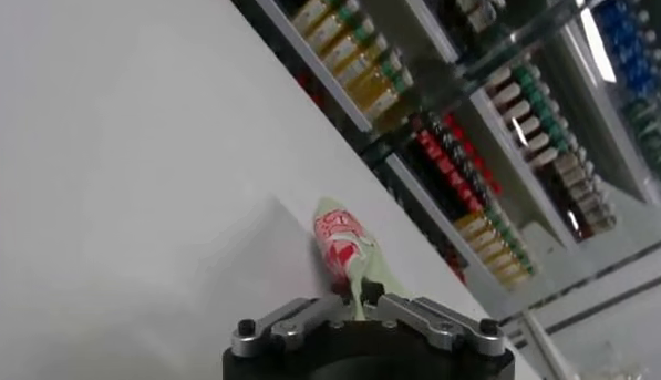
What's the depth to pixel (128, 177)? Reply in plain English.
0.20 meters from the camera.
What's the camera depth reading for pixel (660, 314)? Reply in plain English.
About 2.40 meters from the camera.
Can you tell if pixel (549, 360) is more than 0.64 meters away from the camera? Yes or no?
Yes
How far away does pixel (535, 130) sit from the point where this was shot? Reply in plain English.
Roughly 1.32 meters.
Along the viewing direction, how far away is pixel (524, 149)? Reply in plain English.
It's about 1.35 meters away.
